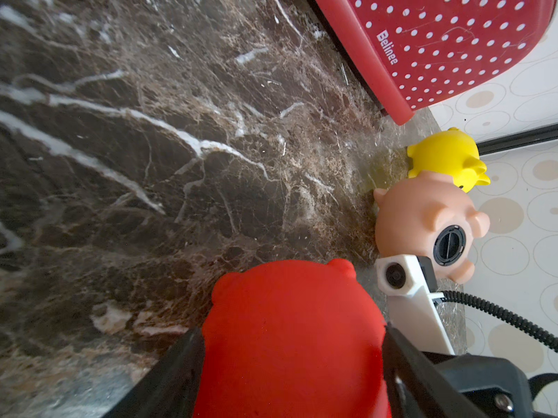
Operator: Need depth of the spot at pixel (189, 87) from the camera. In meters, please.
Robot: 0.160 m
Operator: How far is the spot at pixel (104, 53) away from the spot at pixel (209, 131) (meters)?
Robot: 0.064 m
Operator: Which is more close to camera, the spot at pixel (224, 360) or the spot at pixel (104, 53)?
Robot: the spot at pixel (224, 360)
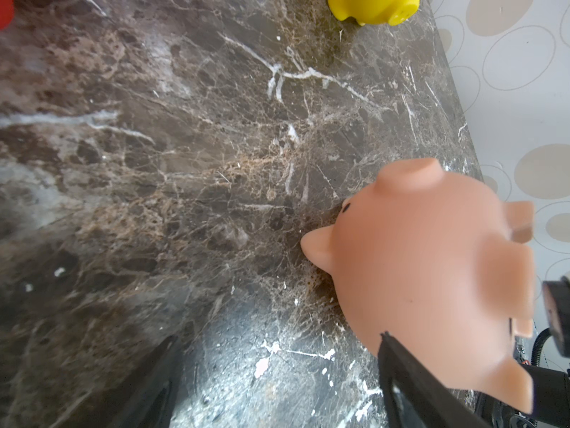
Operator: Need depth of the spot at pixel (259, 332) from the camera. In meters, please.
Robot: 0.138 m
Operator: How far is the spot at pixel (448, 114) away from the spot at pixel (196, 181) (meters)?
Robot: 0.501 m
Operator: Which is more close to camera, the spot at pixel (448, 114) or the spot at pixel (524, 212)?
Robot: the spot at pixel (524, 212)
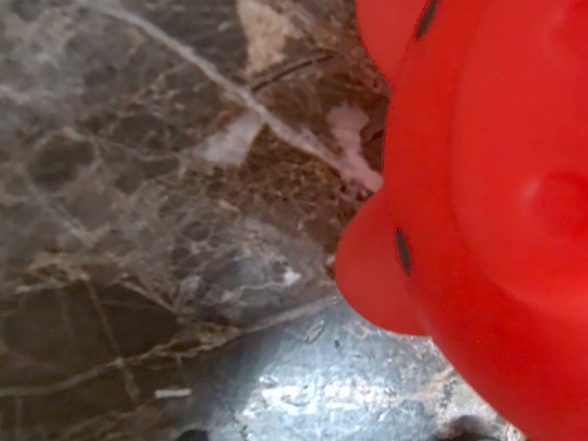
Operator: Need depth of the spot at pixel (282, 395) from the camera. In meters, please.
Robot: 0.121 m
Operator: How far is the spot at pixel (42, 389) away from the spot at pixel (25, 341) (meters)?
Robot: 0.010 m
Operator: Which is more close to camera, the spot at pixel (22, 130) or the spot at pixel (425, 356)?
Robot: the spot at pixel (22, 130)
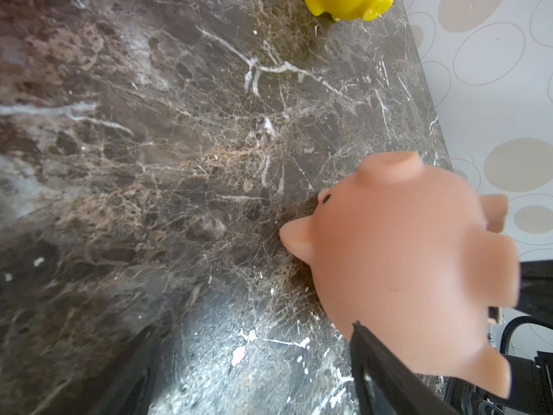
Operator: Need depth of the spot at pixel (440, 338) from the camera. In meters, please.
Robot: 0.112 m
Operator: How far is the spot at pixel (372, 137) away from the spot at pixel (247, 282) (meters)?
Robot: 0.247 m
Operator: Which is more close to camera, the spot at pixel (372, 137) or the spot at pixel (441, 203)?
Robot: the spot at pixel (441, 203)
